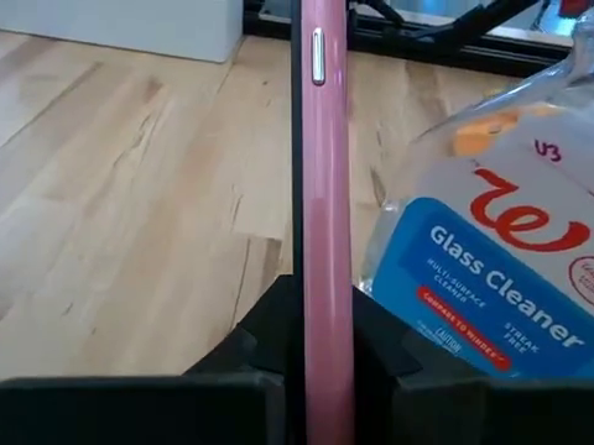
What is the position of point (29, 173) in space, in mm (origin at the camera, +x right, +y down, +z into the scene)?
(-186, -34, 267)

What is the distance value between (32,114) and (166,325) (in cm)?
23.8

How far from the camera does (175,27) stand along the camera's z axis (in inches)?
15.51

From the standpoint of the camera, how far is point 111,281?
21.4 centimetres

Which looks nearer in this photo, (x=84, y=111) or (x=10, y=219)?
(x=10, y=219)

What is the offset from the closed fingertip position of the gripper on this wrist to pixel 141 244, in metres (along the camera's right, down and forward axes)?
(-0.098, -0.007, 0.126)

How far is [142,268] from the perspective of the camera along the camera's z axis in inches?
8.78

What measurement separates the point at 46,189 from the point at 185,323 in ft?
0.47

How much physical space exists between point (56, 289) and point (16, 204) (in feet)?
0.26

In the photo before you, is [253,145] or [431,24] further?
[431,24]

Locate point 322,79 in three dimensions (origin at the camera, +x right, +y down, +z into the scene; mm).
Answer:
(5, -27, 76)

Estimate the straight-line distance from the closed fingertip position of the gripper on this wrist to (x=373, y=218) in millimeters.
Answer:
174

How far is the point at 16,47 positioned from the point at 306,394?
48.5 cm

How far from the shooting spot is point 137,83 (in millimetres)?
371

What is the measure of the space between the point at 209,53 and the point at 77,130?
166mm

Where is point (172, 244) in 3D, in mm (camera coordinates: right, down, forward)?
(-75, 13, 238)

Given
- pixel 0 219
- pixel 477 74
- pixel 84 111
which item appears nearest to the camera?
pixel 0 219

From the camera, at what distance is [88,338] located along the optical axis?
19.0 cm

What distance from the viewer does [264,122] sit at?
346 mm

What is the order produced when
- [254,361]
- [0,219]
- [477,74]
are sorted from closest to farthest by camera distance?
[254,361], [0,219], [477,74]

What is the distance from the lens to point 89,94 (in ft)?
1.14

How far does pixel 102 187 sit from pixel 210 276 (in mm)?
108

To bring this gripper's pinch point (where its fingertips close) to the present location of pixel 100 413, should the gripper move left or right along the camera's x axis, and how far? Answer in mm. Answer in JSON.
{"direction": "left", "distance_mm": 22}

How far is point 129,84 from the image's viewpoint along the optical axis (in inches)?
14.46

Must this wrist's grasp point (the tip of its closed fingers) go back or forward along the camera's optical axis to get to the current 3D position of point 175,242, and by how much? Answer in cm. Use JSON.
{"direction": "forward", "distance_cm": 12.9}

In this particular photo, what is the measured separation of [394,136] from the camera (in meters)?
0.35

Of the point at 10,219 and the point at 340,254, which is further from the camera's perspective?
the point at 10,219
